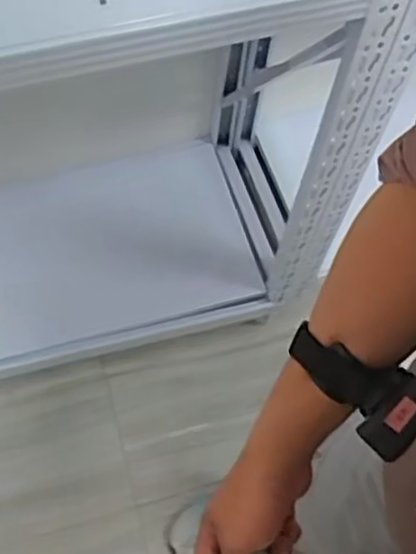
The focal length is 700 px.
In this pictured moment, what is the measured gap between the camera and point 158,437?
145.0 centimetres

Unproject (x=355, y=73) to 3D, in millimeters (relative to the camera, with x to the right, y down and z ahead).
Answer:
(182, -255, 861)

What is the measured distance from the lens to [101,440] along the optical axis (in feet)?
4.751

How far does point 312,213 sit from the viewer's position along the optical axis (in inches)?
46.12

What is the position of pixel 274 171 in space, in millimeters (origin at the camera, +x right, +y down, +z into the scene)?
(160, -263, 1712)

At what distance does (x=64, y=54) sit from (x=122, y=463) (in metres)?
0.955

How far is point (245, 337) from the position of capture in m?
1.536

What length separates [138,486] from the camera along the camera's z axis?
55.71 inches

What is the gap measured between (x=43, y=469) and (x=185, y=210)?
0.681 m

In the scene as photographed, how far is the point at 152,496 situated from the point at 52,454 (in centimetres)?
21.6

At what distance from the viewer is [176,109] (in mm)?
1588

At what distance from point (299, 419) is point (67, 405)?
103.7 centimetres

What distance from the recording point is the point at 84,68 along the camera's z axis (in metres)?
0.711

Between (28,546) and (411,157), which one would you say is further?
(28,546)

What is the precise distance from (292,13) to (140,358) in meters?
0.943

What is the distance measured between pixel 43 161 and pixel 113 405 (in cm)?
57.9

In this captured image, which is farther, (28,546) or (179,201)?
(179,201)

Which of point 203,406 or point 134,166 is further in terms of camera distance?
point 134,166

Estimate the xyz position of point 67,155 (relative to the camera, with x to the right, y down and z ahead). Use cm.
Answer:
(-32.8, -28.6, 159.7)

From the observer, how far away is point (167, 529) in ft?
4.527

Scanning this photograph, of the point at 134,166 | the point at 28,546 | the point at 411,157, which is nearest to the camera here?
the point at 411,157

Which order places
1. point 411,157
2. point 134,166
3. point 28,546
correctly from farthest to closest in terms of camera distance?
point 134,166 > point 28,546 > point 411,157

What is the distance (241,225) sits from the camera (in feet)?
5.768
